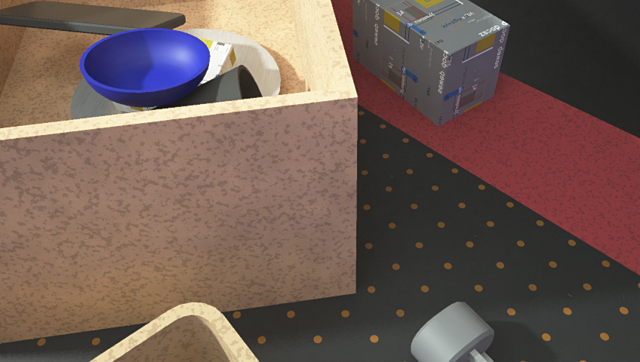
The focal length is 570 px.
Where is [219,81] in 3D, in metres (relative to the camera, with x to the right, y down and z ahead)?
(-0.070, -0.070, 0.397)

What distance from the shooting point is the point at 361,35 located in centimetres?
52.8

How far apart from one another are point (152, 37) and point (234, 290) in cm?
20.6

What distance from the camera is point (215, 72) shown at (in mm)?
472

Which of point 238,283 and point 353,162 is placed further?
point 238,283

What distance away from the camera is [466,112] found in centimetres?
50.0

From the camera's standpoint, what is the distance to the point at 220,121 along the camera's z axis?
0.843 ft

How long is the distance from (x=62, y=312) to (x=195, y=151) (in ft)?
0.535

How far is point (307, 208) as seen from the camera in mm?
311

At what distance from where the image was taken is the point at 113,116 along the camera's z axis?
0.255 meters

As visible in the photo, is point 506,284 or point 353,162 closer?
point 353,162

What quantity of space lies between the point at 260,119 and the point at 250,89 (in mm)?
188

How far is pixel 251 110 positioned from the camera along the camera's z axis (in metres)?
0.255

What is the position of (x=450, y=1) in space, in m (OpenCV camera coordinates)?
(0.110, -0.151, 0.481)

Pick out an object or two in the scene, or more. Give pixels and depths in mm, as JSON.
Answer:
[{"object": "phone", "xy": [87, 17], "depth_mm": 476}, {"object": "box", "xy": [431, 52], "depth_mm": 450}, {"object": "bowl", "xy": [146, 66], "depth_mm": 432}]

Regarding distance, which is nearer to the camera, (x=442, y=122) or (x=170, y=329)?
(x=170, y=329)

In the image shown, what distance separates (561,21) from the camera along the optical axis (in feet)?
2.344
